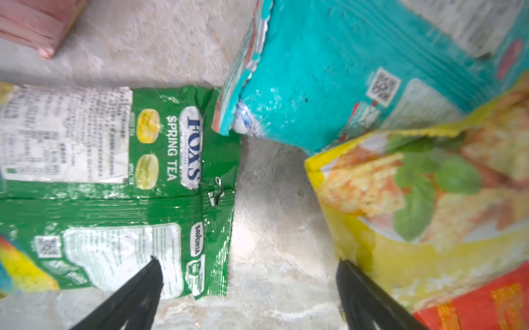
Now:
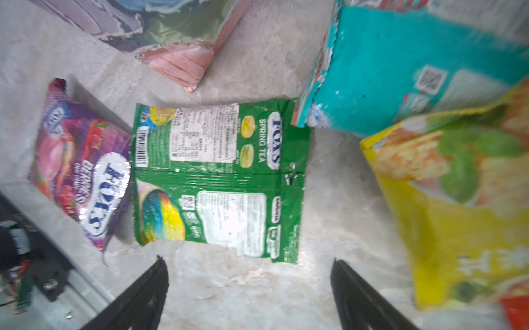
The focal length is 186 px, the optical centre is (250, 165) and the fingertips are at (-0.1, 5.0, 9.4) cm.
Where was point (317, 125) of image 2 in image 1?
[247, 132]
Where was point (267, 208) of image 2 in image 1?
[183, 240]
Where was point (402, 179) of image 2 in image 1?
[352, 213]
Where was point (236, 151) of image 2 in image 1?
[129, 165]
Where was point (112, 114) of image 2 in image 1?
out of view
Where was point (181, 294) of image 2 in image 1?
out of view
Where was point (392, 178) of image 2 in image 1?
[340, 210]
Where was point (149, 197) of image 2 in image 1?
out of view
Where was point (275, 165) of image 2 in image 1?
[193, 183]
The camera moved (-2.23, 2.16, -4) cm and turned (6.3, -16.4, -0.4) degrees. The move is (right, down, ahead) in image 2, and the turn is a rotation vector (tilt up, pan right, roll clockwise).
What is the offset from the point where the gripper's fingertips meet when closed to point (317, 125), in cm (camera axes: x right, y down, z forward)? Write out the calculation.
Same point in image 1: (247, 132)
Lens distortion: small
With the camera's turn undone = (247, 132) rotated by (-6.3, 16.4, 0.4) degrees = (301, 152)
Parallax in y = 152 - 125 = 27 px
Pixels from centre = 152 - 165 = -13 px
Depth = (focal length * move down - pixels from centre * move ahead) / parallax = (186 * 2.16 - (-13) * (-4)) / 27 = (401.76 - 52) / 27 = 349.76 / 27 = 13.0 cm
Right of the camera: about 4.7 cm
Down from the camera: about -2.6 cm
From the fingertips = (right, down, depth) - fingertips = (4.7, -2.6, 13.0) - (-0.1, 5.0, 9.4) = (4.8, -7.6, 3.6) cm
Would closing now pinch that exact spot? no
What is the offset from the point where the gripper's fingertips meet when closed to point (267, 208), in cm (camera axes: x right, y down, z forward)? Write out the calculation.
Same point in image 1: (183, 240)
Lens distortion: small
With the camera's turn undone = (183, 240) rotated by (-6.3, 16.4, 0.4) degrees = (237, 259)
Parallax in y = 259 - 208 = 51 px
Pixels from centre = 259 - 165 = 94 px
Depth = (focal length * move down - pixels from centre * move ahead) / parallax = (186 * 2.16 - 94 * (-4)) / 51 = (401.76 - (-376)) / 51 = 777.76 / 51 = 15.3 cm
Right of the camera: about 1.4 cm
Down from the camera: about 3.3 cm
From the fingertips = (right, down, depth) - fingertips = (1.4, 3.3, 15.3) - (-0.1, 5.0, 9.4) = (1.5, -1.7, 5.9) cm
Would closing now pinch that exact spot? no
